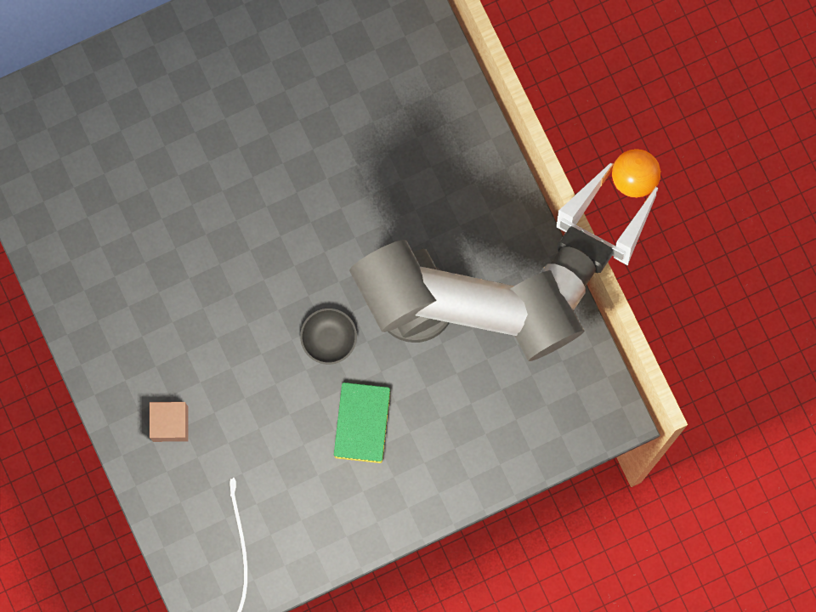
In the real scene, the sponge near (361, 422) and the bowl near (328, 336) are separated by 0.15 m, point to point.
The 3D distance between the cube near (168, 422) and the spot at (83, 347) comes to 0.19 m.
How much farther the spot at (607, 235) is than the sponge near (361, 422) from the camera: 0.85 m.
The spot at (573, 301) sits 3.89 m from the camera.
From the viewpoint of this photo, the cube near (168, 422) is 4.01 m away.
The range from the camera to the bowl near (328, 336) is 4.08 m.
